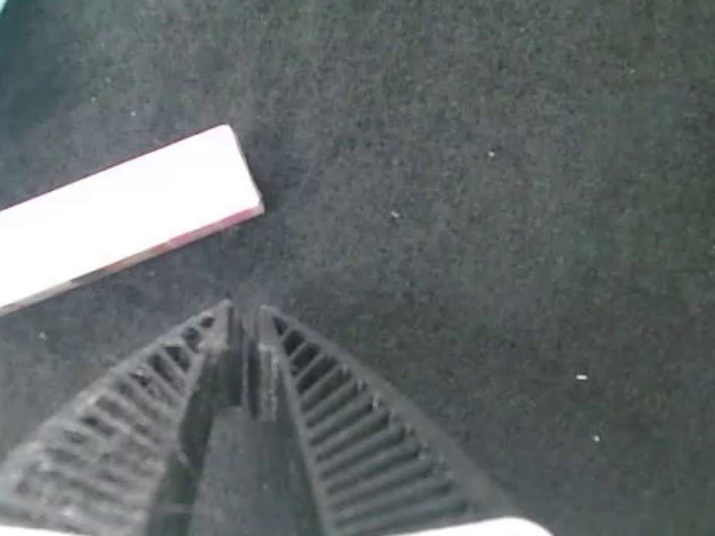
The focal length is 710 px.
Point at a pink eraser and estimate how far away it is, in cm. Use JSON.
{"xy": [88, 244], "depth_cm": 15.8}
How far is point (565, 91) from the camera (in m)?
0.17
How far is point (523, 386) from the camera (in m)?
0.17
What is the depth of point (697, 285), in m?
0.17
